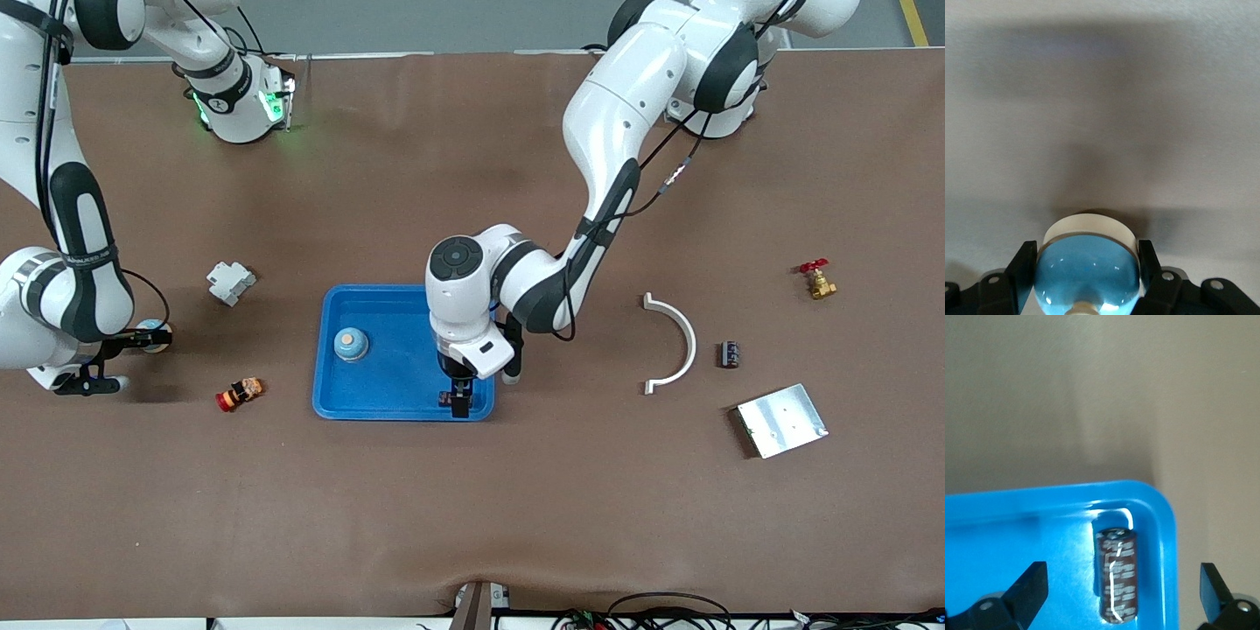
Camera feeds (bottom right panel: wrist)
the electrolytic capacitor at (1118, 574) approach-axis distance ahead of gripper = 1 cm
